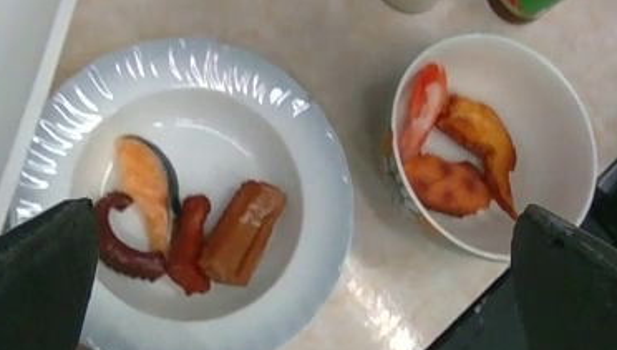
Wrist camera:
I'd like the distance from the camera to the point at (480, 67). In centimeters, please. Digits only.
52.1
the camera and the point at (432, 35) more than 100 cm apart? True or false?
False
Could you estimate how far the point at (408, 344) is from the camera? In centimeters, please. Digits only.
50.4
Depth estimate for the point at (616, 334), please. In centimeters, please. Digits only.
10.2
Any idea how far the point at (480, 67) is from the point at (432, 35)? In centimeters, please. Digits only.
6.2
